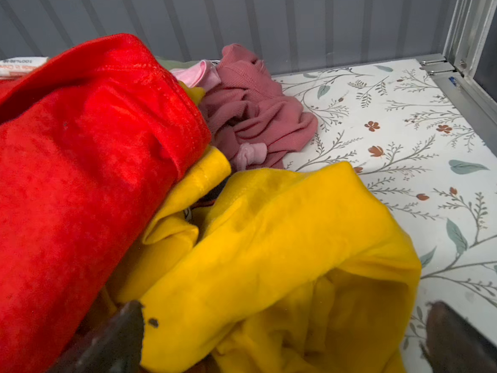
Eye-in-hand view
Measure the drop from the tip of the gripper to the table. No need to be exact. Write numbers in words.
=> Eleven centimetres.
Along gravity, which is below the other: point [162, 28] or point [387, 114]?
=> Point [387, 114].
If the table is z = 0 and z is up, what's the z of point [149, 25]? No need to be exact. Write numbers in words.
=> Eight centimetres.
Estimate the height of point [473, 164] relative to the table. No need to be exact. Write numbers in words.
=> Zero centimetres.
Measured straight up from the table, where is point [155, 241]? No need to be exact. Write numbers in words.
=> Nine centimetres.
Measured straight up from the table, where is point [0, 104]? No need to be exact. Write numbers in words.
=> Fifteen centimetres.
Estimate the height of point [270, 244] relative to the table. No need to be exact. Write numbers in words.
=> Eight centimetres.
